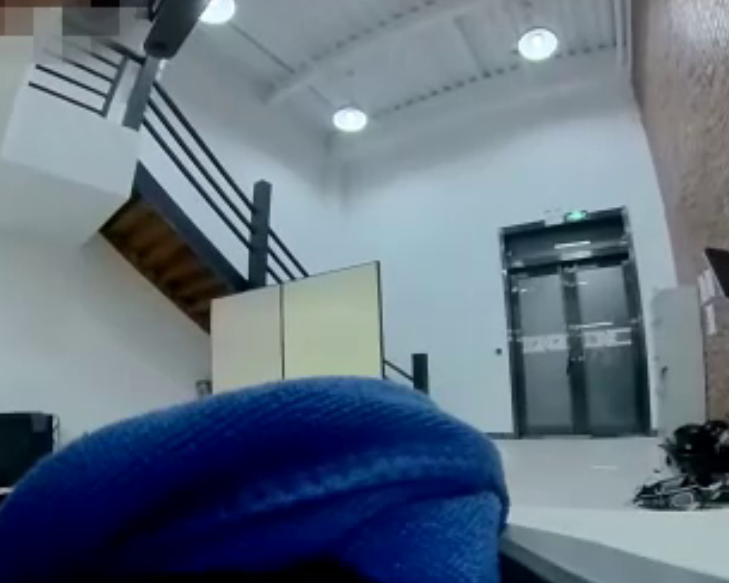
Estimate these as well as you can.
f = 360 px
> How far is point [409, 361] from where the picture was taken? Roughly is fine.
623 cm
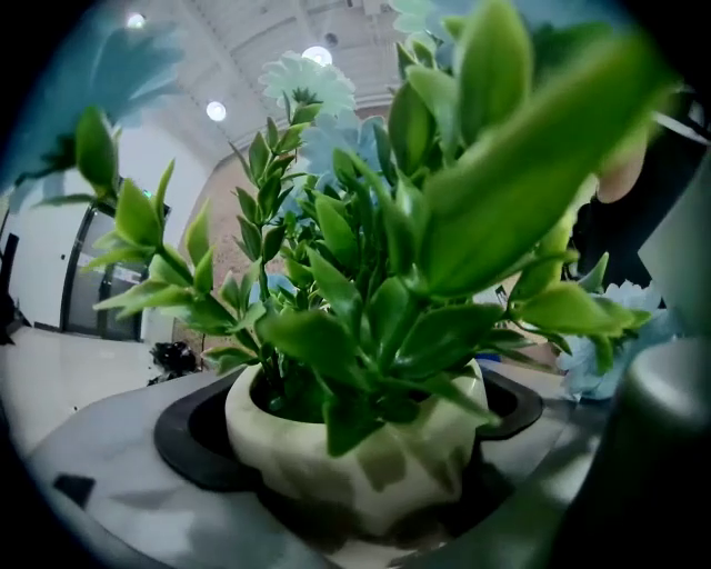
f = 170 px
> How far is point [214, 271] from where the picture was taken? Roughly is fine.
246 cm
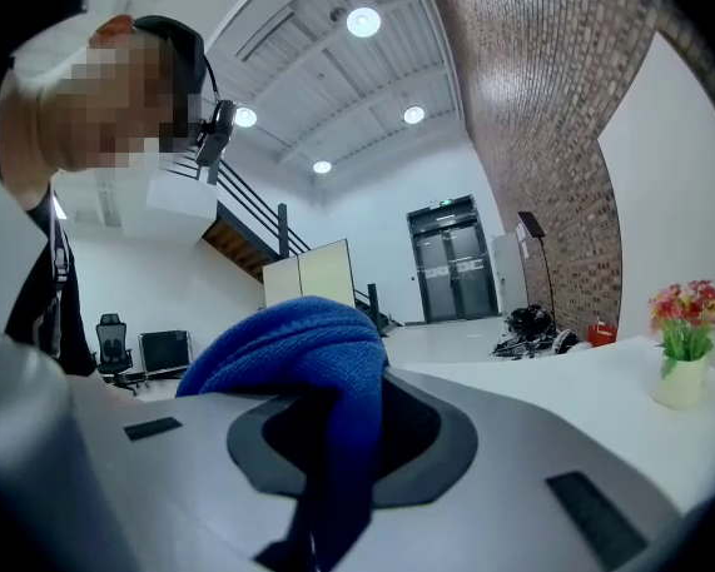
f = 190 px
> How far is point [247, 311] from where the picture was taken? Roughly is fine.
443 cm
